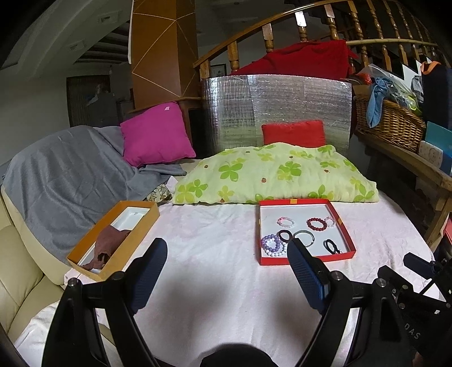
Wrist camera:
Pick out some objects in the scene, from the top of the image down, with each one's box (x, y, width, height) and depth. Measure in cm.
- magenta pillow: [120, 102, 76, 65], 83.1 cm
- red pillow: [262, 120, 64, 28], 97.3 cm
- green floral pillow: [173, 143, 206, 61], 65.3 cm
- red shallow box: [257, 199, 99, 66], 52.5 cm
- orange cardboard box: [67, 201, 92, 80], 41.0 cm
- brown cloth: [82, 225, 49, 45], 44.3 cm

